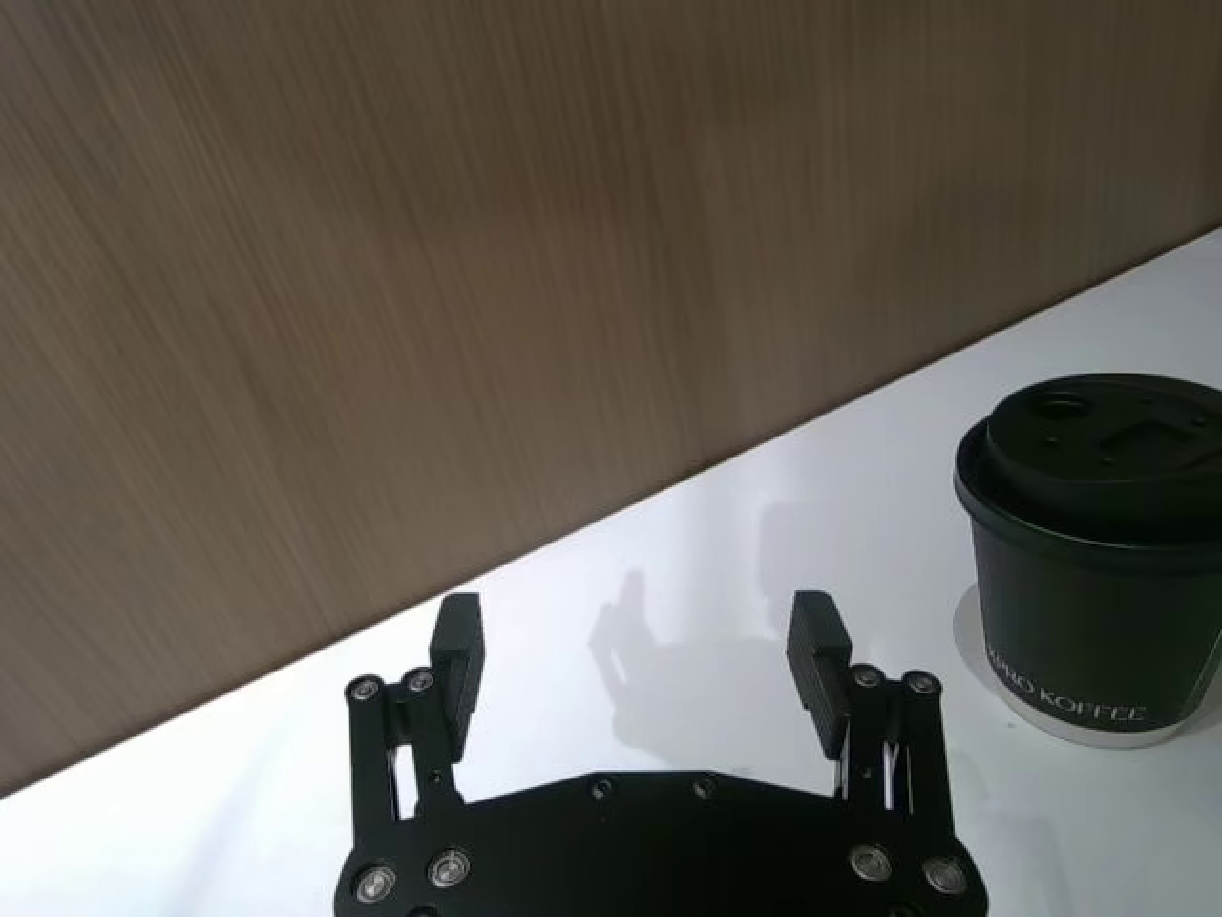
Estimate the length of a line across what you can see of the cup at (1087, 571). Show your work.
Actual size ≈ 11.6 cm
Edges: (1087, 375), (1087, 730)
Size in the image = 730 − 375 = 355 px
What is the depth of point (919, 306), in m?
0.494
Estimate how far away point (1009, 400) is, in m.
0.242
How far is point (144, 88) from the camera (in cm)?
26.8
